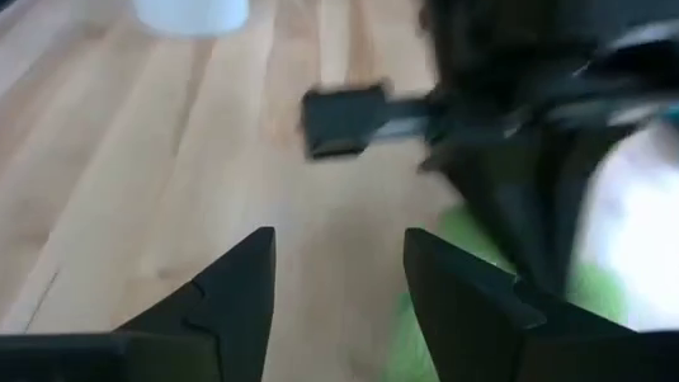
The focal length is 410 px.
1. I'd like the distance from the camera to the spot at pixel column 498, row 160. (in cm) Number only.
16
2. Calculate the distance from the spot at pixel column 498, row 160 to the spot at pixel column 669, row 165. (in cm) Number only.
20
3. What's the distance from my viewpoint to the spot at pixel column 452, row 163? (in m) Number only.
0.17
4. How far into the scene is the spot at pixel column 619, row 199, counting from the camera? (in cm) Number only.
26
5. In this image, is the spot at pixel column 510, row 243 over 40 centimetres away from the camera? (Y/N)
N
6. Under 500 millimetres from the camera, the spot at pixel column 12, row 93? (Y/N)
Y
